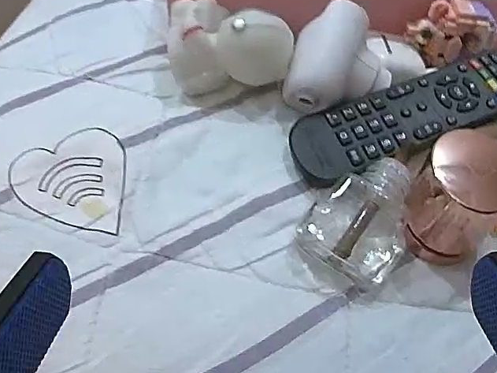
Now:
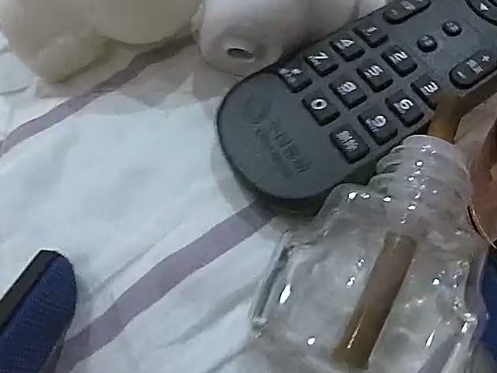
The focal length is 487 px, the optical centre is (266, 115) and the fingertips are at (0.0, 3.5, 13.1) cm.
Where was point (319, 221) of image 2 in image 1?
[333, 192]
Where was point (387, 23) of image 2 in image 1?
[387, 98]
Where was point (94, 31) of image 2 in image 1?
[226, 74]
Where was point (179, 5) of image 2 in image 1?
[276, 69]
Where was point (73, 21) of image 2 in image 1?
[215, 66]
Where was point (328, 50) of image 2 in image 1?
[353, 108]
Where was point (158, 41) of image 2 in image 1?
[260, 85]
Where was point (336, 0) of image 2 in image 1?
[362, 80]
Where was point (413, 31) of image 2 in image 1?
[400, 105]
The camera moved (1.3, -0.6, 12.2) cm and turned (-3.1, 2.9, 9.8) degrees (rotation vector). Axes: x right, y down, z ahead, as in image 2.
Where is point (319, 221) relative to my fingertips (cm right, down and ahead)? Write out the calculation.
Same point in image 1: (333, 192)
Lens distortion: small
Without the rotation = (333, 192) rotated by (3.1, -2.9, -9.8) degrees = (318, 155)
Disparity in y = 155 − 221 = -66 px
Pixels from centre = 155 − 115 = 40 px
Depth = (focal length × move down − pixels from centre × move ahead) ÷ disparity = (487 × (-0.6) − 40 × 12.2) ÷ (-66) = (-292.2 − 488) ÷ (-66) = -780.2 ÷ (-66) = 11.8 cm
Right of the camera = (x − centre x) × depth ÷ focal length = (319 − 266) × 11.8 ÷ 487 = 1.3 cm
Down from the camera = (y − centre y) × depth ÷ focal length = (221 − 115) × 11.8 ÷ 487 = 2.6 cm
Offset = (right, down, depth) − fingertips = (1.3, 2.6, 11.8) − (0.0, 3.5, 13.1) = (1.3, -0.9, -1.3) cm
Between the fingers? maybe
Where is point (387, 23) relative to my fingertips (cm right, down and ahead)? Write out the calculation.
Same point in image 1: (387, 98)
Lens distortion: small
Without the rotation = (387, 98) rotated by (3.1, -2.9, -9.8) degrees = (355, 54)
Disparity in x = 355 − 387 = -32 px
Pixels from centre = 355 − 266 = 89 px
Depth = (focal length × move right − pixels from centre × move ahead) ÷ disparity = (487 × 1.3 − 89 × 12.2) ÷ (-32) = (633.1 − 1085.8) ÷ (-32) = -452.7 ÷ (-32) = 14.1 cm
Right of the camera ≈ 3.6 cm
Down from the camera ≈ -2.8 cm
Offset = (right, down, depth) − fingertips = (3.6, -2.8, 14.1) − (0.0, 3.5, 13.1) = (3.6, -6.3, 1.0) cm
Between the fingers? no
